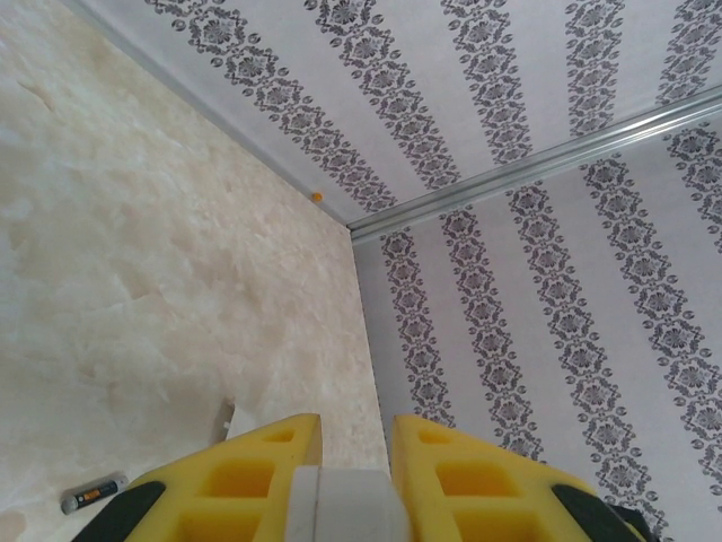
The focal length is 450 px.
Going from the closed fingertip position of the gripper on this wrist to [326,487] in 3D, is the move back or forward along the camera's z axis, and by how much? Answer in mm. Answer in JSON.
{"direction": "back", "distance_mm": 31}

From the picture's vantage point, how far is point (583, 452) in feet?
2.248

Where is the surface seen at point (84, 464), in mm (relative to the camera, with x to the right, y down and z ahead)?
(-181, 127, 295)

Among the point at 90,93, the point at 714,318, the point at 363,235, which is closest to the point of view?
the point at 90,93

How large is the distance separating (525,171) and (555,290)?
0.765 ft

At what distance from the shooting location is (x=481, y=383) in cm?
78.1

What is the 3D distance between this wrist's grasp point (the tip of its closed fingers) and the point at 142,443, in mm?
311

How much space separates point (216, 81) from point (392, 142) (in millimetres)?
295

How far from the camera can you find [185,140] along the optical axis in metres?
0.502

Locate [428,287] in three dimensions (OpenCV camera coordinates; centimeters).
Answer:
(14.6, 2.5, 87.5)

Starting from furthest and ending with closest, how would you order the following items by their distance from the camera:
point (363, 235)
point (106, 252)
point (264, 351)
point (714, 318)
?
point (363, 235), point (714, 318), point (264, 351), point (106, 252)

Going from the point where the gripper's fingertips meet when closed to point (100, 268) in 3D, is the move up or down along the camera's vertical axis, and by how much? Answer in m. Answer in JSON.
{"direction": "up", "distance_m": 0.039}

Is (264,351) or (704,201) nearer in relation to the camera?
(264,351)

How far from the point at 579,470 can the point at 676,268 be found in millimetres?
353

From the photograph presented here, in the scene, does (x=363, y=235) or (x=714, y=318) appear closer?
(x=714, y=318)

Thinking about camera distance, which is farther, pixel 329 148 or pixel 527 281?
pixel 527 281

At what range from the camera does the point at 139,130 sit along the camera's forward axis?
0.437 meters

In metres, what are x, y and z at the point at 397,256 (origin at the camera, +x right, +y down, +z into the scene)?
(0.091, -0.037, 0.921)

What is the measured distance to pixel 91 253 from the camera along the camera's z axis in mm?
349

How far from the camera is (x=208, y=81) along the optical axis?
557 millimetres

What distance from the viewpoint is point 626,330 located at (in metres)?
0.704

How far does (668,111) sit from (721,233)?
0.740ft

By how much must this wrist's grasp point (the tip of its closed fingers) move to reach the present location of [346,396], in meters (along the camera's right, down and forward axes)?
(-0.011, 0.150, 0.577)

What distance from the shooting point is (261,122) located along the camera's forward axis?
2.100 ft

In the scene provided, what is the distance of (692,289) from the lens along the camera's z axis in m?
0.680

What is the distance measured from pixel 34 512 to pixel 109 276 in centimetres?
17.0

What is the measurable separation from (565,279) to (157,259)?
655mm
